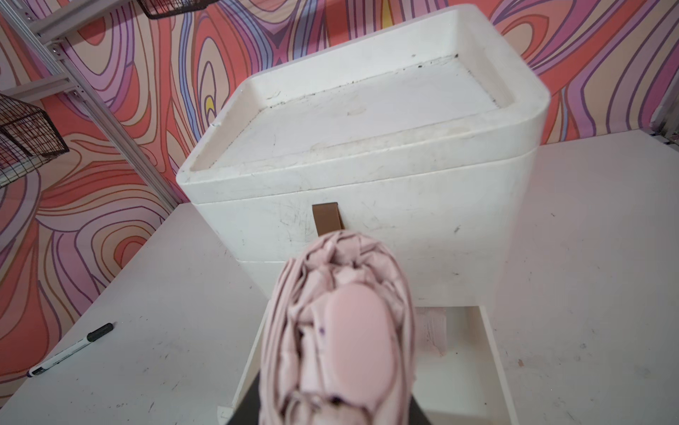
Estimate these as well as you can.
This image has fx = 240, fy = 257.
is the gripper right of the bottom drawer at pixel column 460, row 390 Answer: no
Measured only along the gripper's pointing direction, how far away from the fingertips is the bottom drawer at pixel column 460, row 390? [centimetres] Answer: 8.4cm
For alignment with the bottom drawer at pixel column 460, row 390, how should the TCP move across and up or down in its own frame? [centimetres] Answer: right 13.9cm, down 18.1cm
